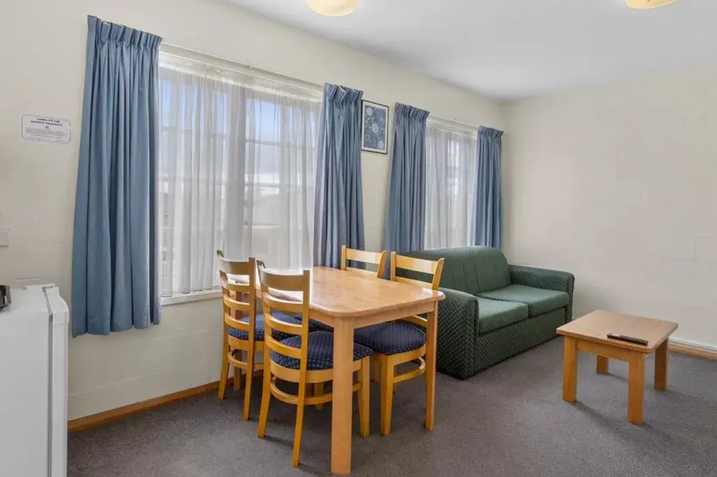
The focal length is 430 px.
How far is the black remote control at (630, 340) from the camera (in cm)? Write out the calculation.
Edges: (606, 334), (648, 343)
Actual size across the view ≈ 26.2 cm
Apparent size = √((648 − 606)² + (343 − 334)²) = 43 px
Depth = focal length × actual size / apparent size = 430 × 26.2 / 43 = 262.0 cm
